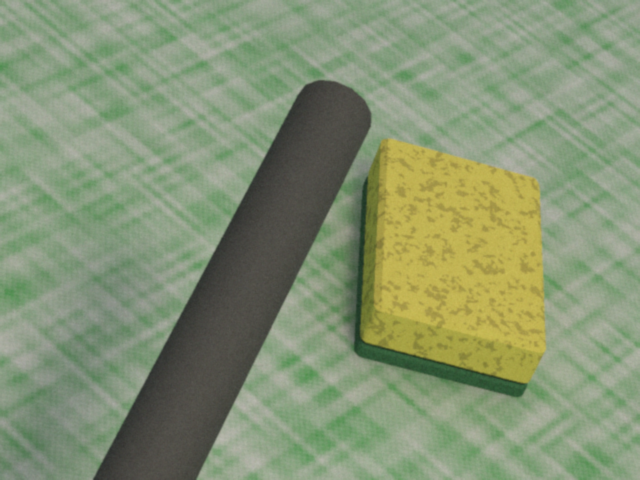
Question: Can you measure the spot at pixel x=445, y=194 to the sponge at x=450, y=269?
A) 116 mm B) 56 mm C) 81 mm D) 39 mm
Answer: D

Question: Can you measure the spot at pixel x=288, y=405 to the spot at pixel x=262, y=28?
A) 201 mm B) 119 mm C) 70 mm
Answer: A

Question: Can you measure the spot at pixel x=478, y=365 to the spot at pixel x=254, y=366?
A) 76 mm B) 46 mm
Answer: A

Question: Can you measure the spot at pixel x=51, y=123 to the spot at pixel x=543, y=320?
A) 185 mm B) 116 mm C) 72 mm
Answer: A

